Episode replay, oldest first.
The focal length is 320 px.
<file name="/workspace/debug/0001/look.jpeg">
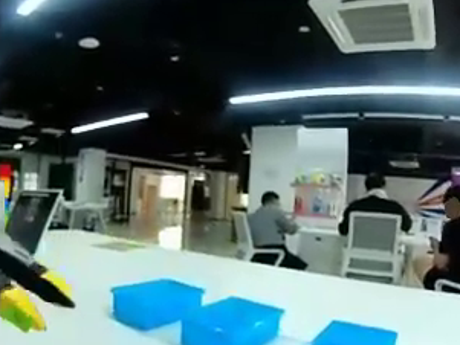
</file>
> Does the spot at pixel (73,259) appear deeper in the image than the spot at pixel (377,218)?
nope
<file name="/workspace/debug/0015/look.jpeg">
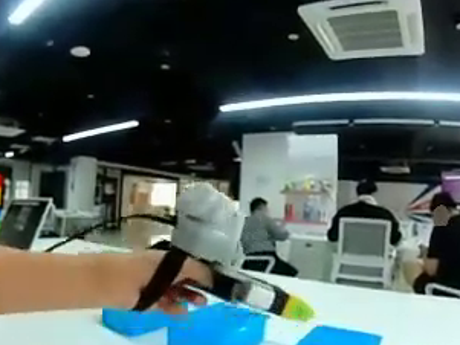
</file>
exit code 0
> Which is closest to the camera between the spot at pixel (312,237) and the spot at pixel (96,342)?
the spot at pixel (96,342)
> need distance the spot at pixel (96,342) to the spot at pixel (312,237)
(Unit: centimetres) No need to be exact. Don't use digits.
three hundred eighteen centimetres
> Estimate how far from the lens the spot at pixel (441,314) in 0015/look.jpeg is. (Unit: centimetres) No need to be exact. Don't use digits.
sixty-eight centimetres
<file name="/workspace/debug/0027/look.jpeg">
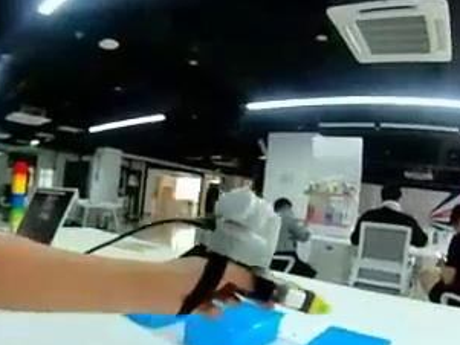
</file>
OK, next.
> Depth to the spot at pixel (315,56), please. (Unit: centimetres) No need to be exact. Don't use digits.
three hundred seventeen centimetres
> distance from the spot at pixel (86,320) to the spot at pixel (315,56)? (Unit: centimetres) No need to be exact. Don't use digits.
three hundred twenty-six centimetres
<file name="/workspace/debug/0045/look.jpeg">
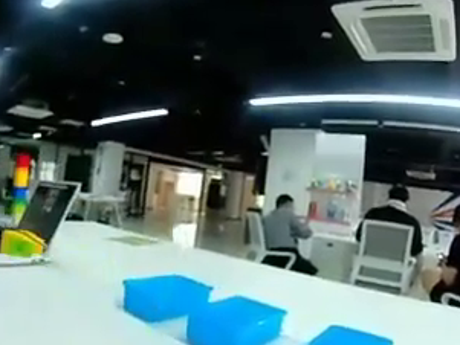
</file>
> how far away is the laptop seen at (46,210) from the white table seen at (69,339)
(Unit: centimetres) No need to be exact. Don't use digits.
sixty-four centimetres
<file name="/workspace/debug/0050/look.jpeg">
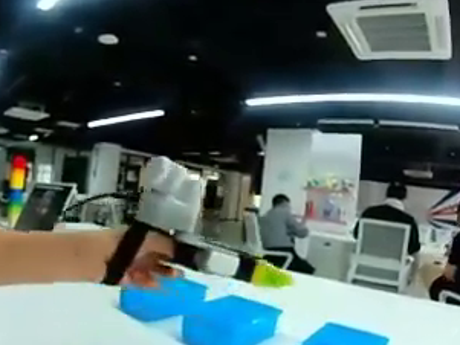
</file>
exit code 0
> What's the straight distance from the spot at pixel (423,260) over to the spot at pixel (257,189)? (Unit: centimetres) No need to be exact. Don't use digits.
two hundred eighty-three centimetres
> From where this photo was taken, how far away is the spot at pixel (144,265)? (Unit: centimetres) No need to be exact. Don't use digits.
thirty-four centimetres
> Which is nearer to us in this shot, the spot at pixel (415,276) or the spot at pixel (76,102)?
the spot at pixel (415,276)
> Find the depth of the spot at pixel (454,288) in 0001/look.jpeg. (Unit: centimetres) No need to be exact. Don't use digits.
one hundred fifty-nine centimetres
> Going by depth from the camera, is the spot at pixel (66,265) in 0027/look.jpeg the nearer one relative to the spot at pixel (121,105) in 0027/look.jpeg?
yep
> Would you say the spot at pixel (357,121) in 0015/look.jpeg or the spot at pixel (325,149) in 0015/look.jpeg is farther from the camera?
the spot at pixel (357,121) in 0015/look.jpeg
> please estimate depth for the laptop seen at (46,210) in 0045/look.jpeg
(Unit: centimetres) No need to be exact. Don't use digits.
ninety-three centimetres
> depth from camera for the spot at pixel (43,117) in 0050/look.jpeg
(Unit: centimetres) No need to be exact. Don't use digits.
four hundred seventy-seven centimetres
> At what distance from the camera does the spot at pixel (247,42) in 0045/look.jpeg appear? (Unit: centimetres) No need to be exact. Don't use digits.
three hundred eighteen centimetres
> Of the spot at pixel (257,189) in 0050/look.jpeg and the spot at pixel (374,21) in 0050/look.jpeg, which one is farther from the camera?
the spot at pixel (257,189) in 0050/look.jpeg
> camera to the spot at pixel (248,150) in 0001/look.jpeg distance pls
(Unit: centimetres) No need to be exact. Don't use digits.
five hundred six centimetres
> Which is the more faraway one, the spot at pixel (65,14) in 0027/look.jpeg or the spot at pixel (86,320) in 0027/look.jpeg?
the spot at pixel (65,14) in 0027/look.jpeg
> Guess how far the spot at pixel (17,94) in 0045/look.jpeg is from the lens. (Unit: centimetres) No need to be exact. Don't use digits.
four hundred forty-nine centimetres
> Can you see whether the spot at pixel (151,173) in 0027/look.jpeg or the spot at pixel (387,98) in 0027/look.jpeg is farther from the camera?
the spot at pixel (151,173) in 0027/look.jpeg
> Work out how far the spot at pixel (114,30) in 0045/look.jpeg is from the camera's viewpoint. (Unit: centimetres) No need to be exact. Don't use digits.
three hundred four centimetres
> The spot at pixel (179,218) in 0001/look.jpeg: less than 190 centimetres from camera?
nope
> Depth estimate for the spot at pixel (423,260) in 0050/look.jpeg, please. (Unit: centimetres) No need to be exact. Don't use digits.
two hundred twenty-four centimetres
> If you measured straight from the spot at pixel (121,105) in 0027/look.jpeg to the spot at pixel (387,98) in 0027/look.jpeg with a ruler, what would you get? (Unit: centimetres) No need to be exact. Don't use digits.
three hundred ninety-two centimetres
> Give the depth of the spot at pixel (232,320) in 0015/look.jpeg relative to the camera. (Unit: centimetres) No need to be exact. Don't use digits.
fifty-eight centimetres
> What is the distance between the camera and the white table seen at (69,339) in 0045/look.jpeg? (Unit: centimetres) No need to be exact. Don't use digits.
forty-one centimetres
